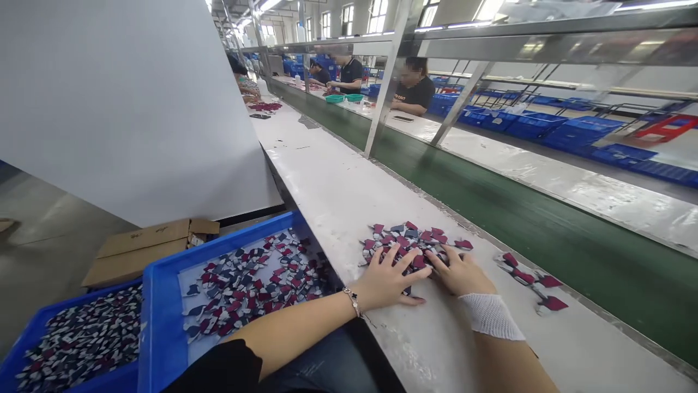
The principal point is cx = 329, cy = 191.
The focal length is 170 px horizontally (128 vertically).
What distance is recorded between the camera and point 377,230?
478 millimetres

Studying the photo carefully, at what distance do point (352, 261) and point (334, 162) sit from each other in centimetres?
54.1

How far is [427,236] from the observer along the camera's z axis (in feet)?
1.469

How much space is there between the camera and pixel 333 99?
1601 mm

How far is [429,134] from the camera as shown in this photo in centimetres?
104.5

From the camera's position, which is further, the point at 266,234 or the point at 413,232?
the point at 266,234

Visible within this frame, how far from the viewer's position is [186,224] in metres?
1.099

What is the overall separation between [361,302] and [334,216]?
27.5 centimetres

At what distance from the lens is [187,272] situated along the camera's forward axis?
1.940ft

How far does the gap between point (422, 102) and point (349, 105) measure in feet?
2.431

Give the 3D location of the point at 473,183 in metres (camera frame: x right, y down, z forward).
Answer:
(0.577, -0.044, 0.687)

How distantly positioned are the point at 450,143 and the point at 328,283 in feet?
3.747

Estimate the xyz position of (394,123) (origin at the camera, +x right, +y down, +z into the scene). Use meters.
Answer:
(0.446, -0.629, 1.186)

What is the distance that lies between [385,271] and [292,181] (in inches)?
19.59

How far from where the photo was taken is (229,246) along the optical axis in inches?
24.67

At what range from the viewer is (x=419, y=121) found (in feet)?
4.191

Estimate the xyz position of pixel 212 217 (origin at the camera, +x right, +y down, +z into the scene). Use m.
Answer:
(-0.812, 0.228, 1.173)

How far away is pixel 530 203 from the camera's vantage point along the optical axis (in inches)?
24.62

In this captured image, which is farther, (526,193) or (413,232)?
(526,193)

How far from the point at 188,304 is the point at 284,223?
0.416 meters
